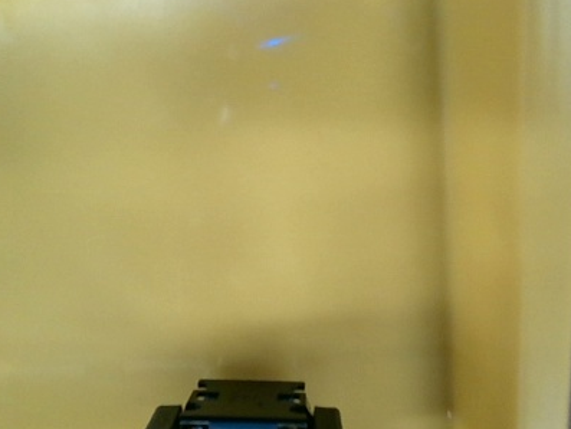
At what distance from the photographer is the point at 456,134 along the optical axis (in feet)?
0.478

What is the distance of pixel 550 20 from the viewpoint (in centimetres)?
12.2

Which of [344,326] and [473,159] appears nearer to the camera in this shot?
[473,159]

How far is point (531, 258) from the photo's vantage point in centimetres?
13.8

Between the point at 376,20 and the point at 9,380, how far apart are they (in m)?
0.158

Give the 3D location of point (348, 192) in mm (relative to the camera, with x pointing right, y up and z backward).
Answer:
(18, 6, -155)

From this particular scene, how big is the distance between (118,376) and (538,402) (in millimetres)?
128

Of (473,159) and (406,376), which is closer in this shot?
(473,159)

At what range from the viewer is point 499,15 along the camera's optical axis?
12.8 centimetres

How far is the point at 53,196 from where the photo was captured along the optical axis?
0.519 feet

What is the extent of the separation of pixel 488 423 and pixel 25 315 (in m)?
0.147

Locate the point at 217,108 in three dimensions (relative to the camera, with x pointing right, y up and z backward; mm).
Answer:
(-18, 28, -149)

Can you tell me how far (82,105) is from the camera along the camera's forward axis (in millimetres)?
150

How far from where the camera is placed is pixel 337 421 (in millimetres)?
147

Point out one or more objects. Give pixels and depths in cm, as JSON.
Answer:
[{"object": "tray floor", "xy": [140, 177], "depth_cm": 15.6}]

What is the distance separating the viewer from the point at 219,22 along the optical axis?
0.142 m

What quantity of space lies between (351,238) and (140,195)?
0.200ft
